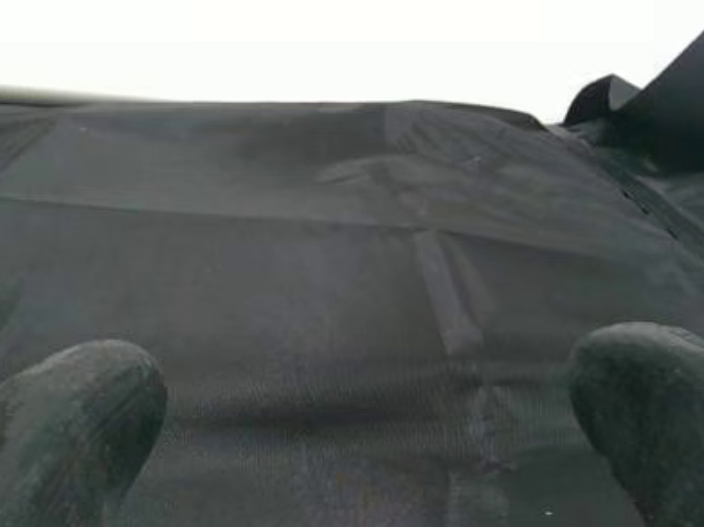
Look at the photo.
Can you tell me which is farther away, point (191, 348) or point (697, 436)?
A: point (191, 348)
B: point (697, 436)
A: point (191, 348)
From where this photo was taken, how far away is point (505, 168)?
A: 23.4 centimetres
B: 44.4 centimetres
B: 44.4 centimetres
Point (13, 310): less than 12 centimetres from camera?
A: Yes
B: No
B: No
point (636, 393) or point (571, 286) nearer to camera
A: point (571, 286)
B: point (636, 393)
B: point (636, 393)
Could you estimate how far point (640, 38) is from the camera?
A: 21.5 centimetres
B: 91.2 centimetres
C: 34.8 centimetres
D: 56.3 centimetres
D: 56.3 centimetres
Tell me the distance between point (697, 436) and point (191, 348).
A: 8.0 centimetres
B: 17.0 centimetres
B: 17.0 centimetres
